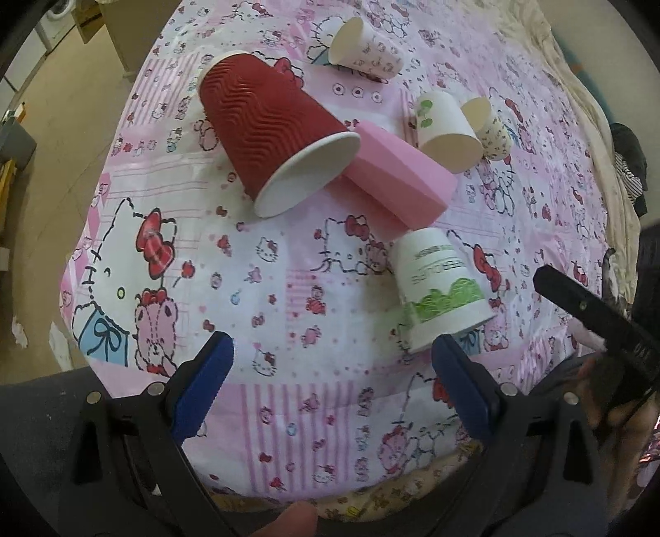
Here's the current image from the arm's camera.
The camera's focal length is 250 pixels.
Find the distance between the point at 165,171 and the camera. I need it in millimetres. Looks like 176 millimetres.
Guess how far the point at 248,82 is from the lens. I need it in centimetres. Approximately 13.1 centimetres.
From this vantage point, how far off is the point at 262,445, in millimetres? 145 millimetres or so.
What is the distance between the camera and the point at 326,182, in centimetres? Around 20.6 centimetres.
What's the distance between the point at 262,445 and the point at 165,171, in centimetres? ~23.4 centimetres
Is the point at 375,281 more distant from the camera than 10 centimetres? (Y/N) Y
